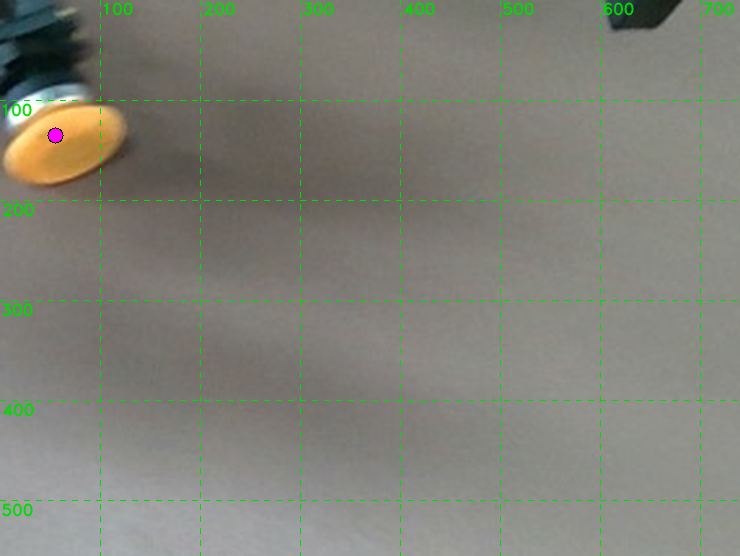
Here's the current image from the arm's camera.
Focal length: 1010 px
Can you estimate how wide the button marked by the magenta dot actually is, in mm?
Close to 26 millimeters.

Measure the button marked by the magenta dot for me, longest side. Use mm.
It measures roughly 43 millimeters.

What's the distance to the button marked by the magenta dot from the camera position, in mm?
Its depth is about 323 millimeters.

